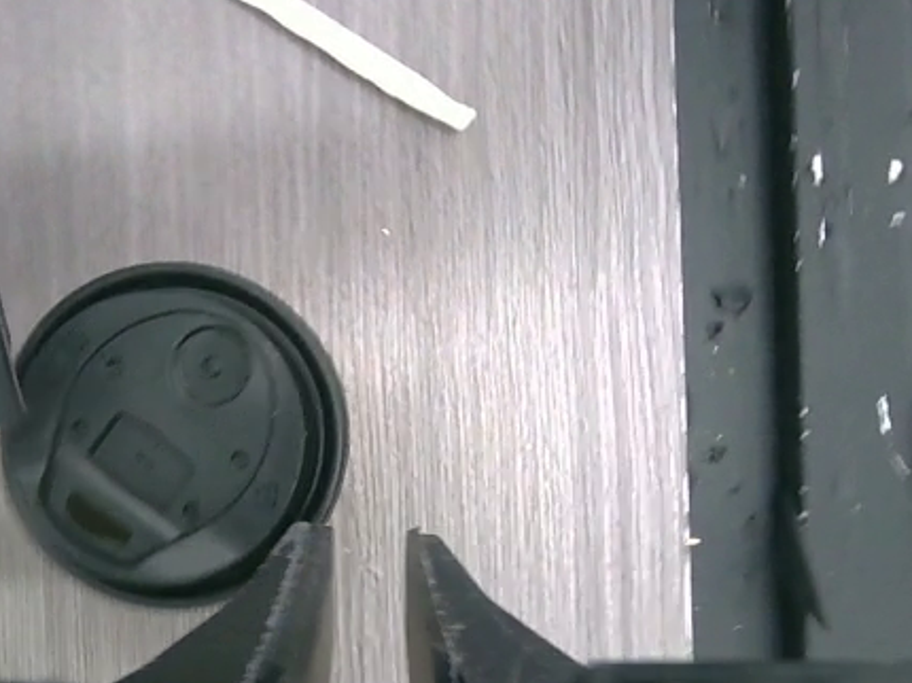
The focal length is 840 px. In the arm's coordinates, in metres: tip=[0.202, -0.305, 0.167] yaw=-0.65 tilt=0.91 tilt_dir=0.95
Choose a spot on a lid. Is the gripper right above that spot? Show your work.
Lid: pixel (179, 438)
Where the gripper would land: (389, 512)
Offset right in the picture ≈ -0.048 m
Offset up in the picture ≈ 0.023 m
Picture right, in the arm's axes = (cos(yaw), sin(yaw)) = (cos(-0.65), sin(-0.65)) = (0.796, -0.605)
Picture up, in the arm's axes = (-sin(yaw), cos(yaw)) = (0.605, 0.796)
Move = offset right * picture right + offset up * picture up = -0.048 * (0.796, -0.605) + 0.023 * (0.605, 0.796) = (-0.024, 0.047) m
Goal = tip + move = (0.202, -0.305) + (-0.024, 0.047) = (0.178, -0.258) m
Length of the move = sqrt((-0.024)^2 + 0.047^2) = 0.053 m
Lined up (within 0.02 m)? 0.053 >= 0.02, so no
